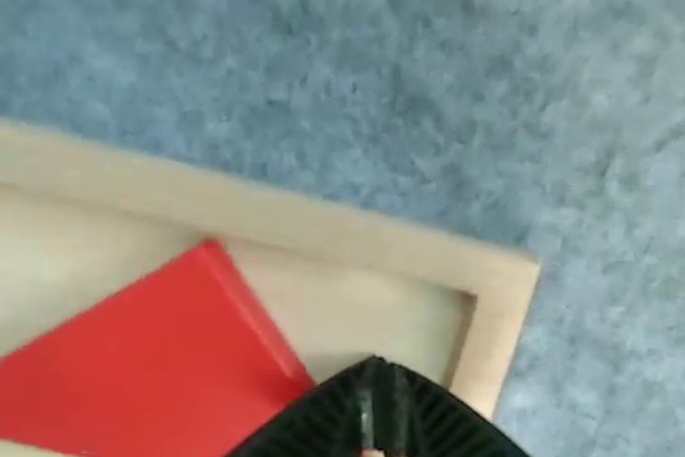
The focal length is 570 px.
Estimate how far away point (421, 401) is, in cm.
10.7
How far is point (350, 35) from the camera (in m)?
0.10
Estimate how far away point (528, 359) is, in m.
0.12
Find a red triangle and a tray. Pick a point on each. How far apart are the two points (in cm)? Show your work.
Red triangle: at (142, 360), depth: about 11.1 cm
Tray: at (320, 231), depth: about 10.5 cm
Difference in the image plane: about 4.3 cm
Depth difference = 11.1 - 10.5 = 0.6 cm
Total distance = sqrt(difference in the image plane^2 + depth difference^2) = sqrt(4.3^2 + 0.6^2) = 4.3 cm
